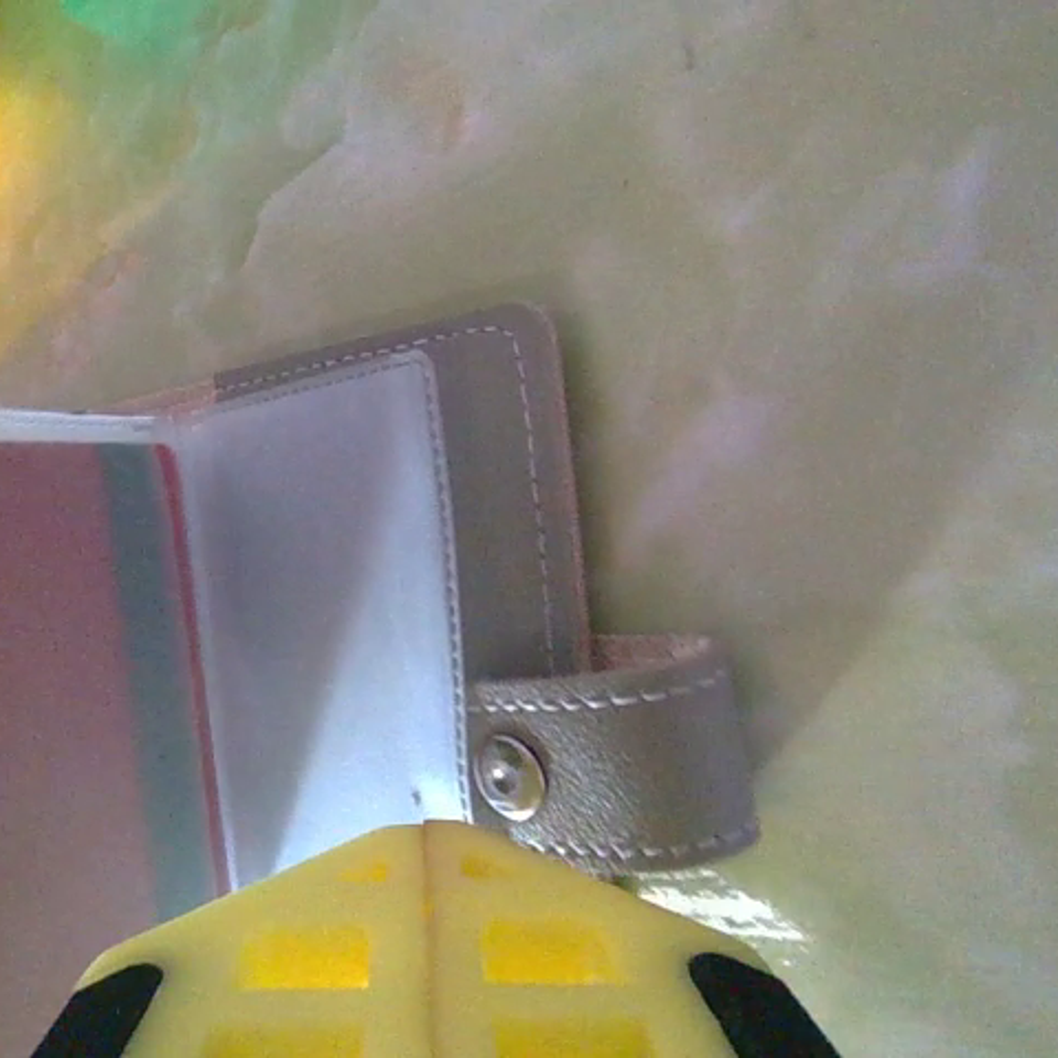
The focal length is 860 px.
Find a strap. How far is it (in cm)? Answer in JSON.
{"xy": [611, 770], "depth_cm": 9.0}
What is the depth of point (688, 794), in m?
0.09
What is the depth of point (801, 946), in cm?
9.3
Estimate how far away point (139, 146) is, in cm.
15.0
